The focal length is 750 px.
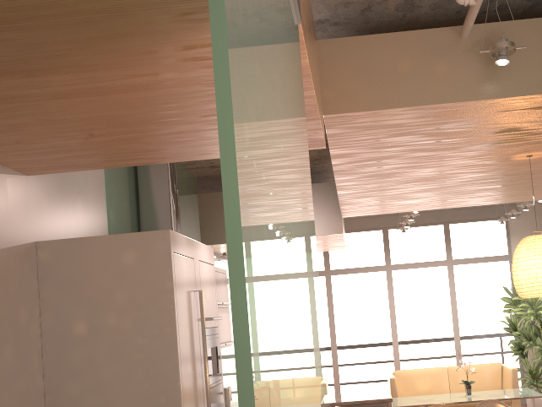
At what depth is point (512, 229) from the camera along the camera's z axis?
39.9ft

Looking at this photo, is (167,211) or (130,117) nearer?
(130,117)

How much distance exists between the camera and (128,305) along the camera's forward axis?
3926 mm

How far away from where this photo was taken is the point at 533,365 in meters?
11.0

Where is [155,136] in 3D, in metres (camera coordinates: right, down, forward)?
(-0.51, -0.30, 3.40)

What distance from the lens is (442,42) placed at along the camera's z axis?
388cm

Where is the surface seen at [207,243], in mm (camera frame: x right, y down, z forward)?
(-696, 443, 8217)

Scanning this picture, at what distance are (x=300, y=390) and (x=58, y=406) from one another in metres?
3.14

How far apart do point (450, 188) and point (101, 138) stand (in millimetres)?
4017

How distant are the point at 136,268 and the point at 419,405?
5.93m

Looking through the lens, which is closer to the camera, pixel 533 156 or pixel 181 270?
pixel 181 270

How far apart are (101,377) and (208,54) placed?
212 centimetres

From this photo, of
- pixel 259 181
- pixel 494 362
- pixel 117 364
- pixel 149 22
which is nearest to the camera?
pixel 259 181

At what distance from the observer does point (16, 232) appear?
150 inches

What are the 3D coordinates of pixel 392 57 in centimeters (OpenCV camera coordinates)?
(63, -75, 390)

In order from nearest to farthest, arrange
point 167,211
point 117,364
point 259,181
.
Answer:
point 259,181
point 117,364
point 167,211

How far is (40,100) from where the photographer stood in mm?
2779

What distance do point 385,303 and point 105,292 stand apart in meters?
8.80

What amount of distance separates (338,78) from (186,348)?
1.65 m

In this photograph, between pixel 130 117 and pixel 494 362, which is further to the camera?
pixel 494 362

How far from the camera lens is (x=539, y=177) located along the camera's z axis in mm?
6387

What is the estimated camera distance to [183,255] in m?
4.22

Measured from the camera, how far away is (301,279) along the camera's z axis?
1318 millimetres
